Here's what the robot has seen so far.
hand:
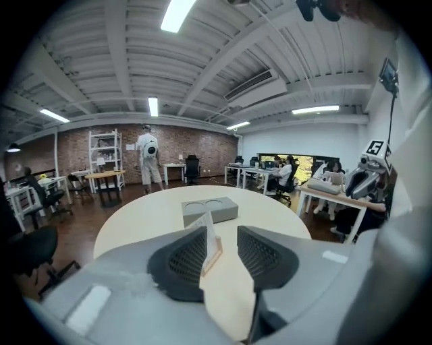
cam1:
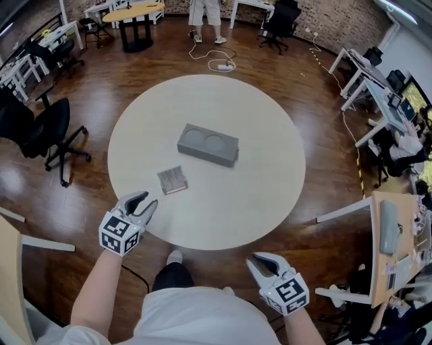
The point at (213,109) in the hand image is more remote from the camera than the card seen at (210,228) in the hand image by 3.08 m.
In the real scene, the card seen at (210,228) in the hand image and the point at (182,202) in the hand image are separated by 0.25 m, point to point.
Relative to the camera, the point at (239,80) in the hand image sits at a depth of 1.83 m.
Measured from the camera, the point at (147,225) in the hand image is 0.35 m away.
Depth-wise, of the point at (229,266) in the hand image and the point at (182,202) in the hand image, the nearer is the point at (229,266) in the hand image.
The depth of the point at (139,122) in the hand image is 2.91 m.
